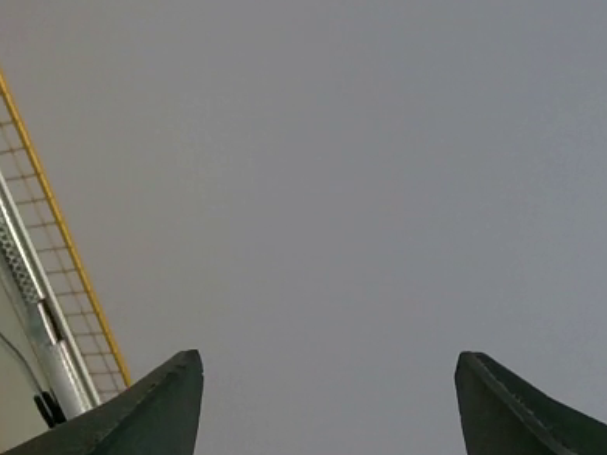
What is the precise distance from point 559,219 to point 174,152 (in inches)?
8.55

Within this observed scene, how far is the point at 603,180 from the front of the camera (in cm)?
30.4

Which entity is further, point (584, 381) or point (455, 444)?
point (455, 444)

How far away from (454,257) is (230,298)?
0.14 m

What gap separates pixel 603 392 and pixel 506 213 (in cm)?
12.8

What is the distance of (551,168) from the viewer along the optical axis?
1.009 ft

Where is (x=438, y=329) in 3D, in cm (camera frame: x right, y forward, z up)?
(8.0, 35.4, -6.1)

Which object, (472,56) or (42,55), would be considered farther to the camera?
(42,55)

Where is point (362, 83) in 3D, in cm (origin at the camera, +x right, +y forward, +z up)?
(3.0, 31.6, 7.3)

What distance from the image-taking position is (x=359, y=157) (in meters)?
0.33

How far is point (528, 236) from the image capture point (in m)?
0.32

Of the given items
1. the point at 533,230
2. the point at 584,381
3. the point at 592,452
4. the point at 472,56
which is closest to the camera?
the point at 592,452

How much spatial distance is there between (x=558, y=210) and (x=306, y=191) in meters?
0.14

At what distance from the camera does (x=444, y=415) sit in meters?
0.37

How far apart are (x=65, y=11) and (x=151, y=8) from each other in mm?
52

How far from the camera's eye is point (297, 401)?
1.314 feet

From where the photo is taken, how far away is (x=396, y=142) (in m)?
0.32

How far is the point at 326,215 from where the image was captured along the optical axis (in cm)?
34.7

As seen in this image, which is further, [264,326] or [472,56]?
[264,326]

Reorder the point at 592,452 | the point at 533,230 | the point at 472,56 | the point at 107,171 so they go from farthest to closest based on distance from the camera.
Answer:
the point at 107,171, the point at 533,230, the point at 472,56, the point at 592,452

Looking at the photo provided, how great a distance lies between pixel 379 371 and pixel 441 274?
0.08m

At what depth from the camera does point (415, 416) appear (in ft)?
1.24

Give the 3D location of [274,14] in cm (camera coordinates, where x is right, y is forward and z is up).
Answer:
(-1.4, 31.6, 10.7)
